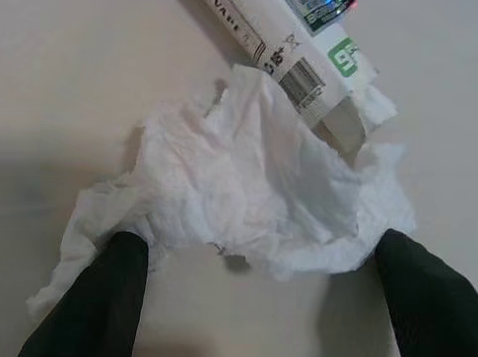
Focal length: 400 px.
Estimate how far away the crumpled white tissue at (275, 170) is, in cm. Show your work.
Real size ≈ 7.8 cm
Opposite edges: (76, 199), (402, 153)
Apparent size = √((402 − 76)² + (199 − 153)²) = 329 px
Distance from the camera = focal length × real size / apparent size = 400 × 7.8 / 329 = 9.5 cm
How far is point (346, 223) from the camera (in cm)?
9.4
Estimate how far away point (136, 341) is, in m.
0.098
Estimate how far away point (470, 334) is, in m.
0.064
